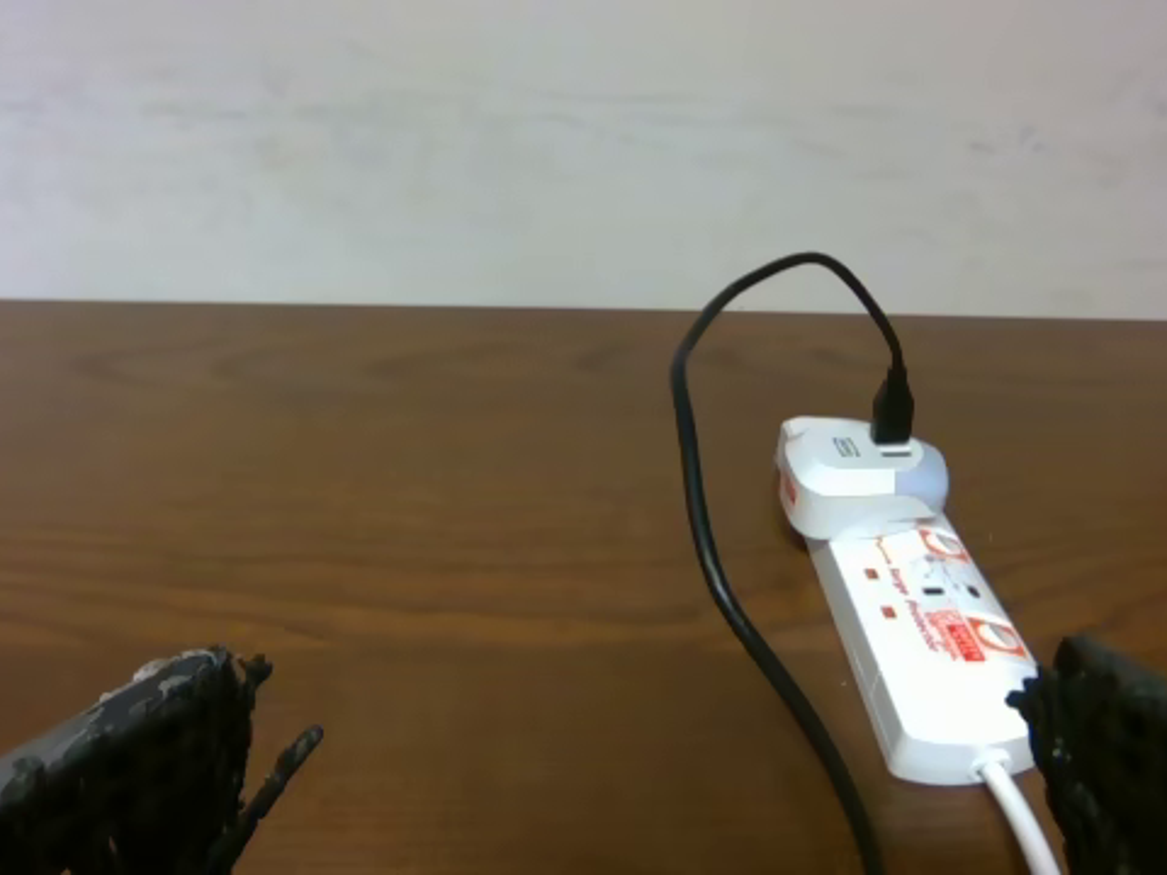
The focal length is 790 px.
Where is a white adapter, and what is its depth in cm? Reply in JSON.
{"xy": [929, 635], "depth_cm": 29.1}
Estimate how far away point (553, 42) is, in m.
0.52
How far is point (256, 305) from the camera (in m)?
0.60
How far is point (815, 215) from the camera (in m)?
0.59
